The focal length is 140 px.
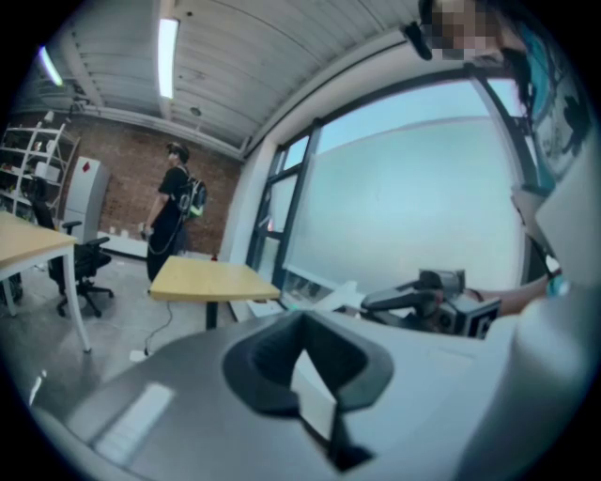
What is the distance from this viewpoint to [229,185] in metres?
2.786

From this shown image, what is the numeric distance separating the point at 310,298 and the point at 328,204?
0.884 m

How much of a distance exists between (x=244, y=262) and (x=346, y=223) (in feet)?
5.613

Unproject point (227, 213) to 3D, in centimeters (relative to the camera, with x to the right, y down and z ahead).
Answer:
(-162.4, -58.5, 284.5)

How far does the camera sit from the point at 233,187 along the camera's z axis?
2844 millimetres

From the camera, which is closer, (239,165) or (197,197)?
(197,197)

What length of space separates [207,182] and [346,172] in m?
2.762

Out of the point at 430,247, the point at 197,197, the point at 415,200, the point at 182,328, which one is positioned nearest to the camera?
the point at 430,247

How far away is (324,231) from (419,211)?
28.25 inches

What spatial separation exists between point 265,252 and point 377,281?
69.59 inches

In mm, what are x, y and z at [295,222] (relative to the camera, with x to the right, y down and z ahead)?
(-74, -192, 1459)

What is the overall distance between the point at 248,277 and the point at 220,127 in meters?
3.088

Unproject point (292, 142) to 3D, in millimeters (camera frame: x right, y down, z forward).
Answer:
(-155, -1533, 1947)

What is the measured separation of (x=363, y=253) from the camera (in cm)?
89.4

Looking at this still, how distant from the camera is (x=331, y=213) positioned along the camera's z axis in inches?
45.85

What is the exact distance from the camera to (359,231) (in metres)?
0.944

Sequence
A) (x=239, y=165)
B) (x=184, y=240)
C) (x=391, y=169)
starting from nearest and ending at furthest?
(x=391, y=169), (x=184, y=240), (x=239, y=165)

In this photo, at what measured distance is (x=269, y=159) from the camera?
7.024 feet

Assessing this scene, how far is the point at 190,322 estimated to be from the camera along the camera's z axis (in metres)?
1.078

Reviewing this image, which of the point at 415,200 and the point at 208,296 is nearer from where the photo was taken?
the point at 208,296

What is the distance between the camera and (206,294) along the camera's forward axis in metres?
0.505

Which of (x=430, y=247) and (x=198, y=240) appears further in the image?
(x=198, y=240)

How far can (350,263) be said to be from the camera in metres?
0.955
